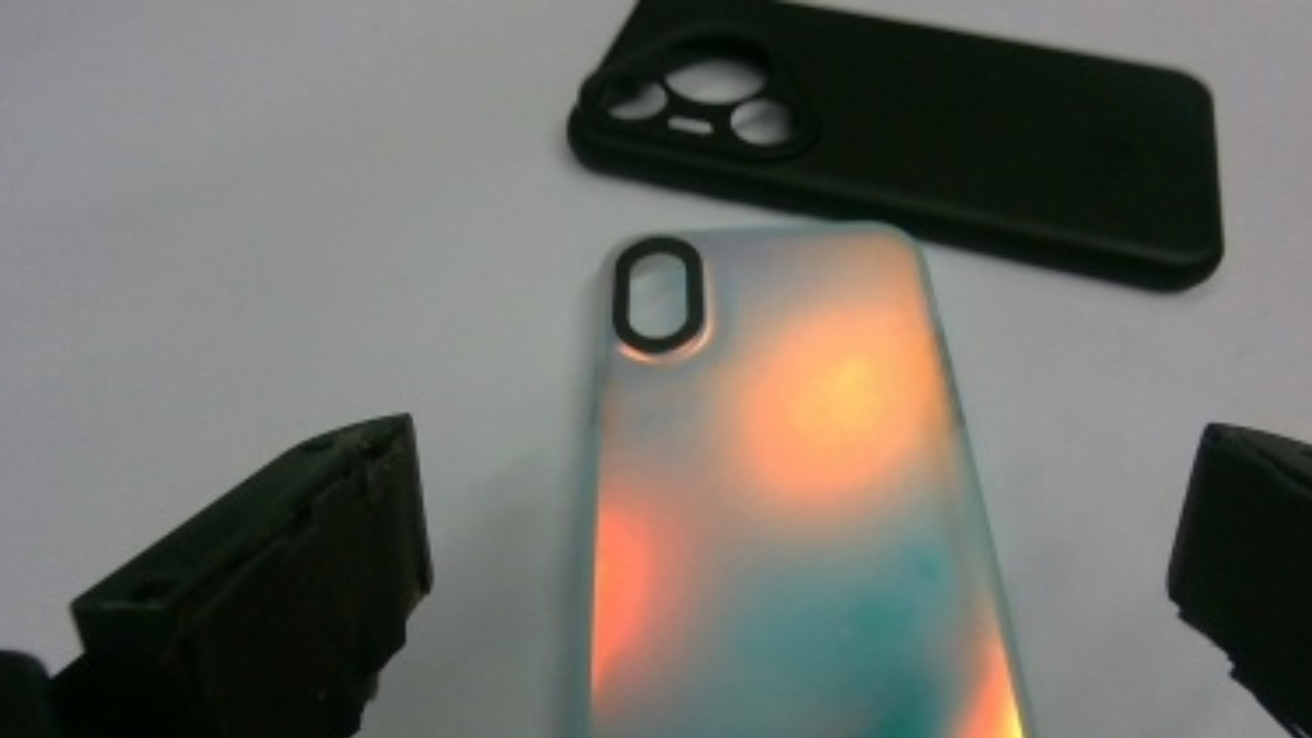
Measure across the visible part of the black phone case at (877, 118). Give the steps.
Real span ≈ 16.1 cm
Edge pixels: (603, 60), (1219, 192)
Apparent span = √((1219 - 603)² + (192 - 60)²) = 630 px
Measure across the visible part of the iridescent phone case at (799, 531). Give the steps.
Real span ≈ 7.9 cm
Edge pixels: (572, 531), (988, 531)
Apparent span = 988 - 572 = 416 px
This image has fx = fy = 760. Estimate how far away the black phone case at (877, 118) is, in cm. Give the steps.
Distance = focal length × real span / apparent span = 760 × 16.1 / 630 = 19.4 cm
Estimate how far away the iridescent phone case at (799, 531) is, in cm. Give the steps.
Distance = focal length × real span / apparent span = 760 × 7.9 / 416 = 14.4 cm
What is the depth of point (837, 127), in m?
0.194
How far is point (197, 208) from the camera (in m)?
0.191
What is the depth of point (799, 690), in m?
0.125
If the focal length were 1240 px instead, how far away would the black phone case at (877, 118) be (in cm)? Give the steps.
Distance = focal length × real span / apparent span = 1240 × 16.1 / 630 = 31.7 cm
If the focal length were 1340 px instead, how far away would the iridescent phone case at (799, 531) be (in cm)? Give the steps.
Distance = focal length × real span / apparent span = 1340 × 7.9 / 416 = 25.4 cm
